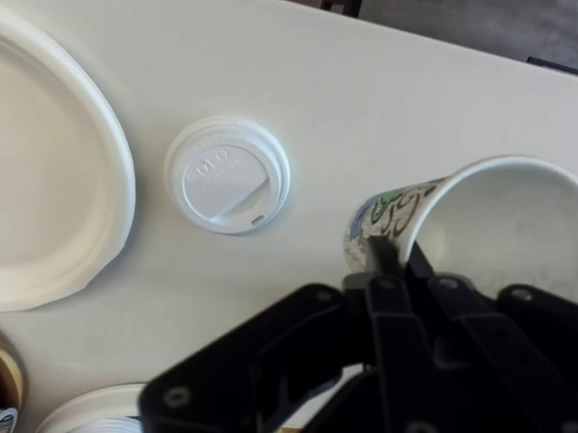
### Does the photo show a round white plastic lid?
Yes

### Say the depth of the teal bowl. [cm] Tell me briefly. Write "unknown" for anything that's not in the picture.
unknown

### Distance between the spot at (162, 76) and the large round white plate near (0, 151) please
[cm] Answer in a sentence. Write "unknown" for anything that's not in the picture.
The distance from the spot at (162, 76) to the large round white plate near (0, 151) is 12.7 centimetres.

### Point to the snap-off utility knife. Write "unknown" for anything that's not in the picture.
unknown

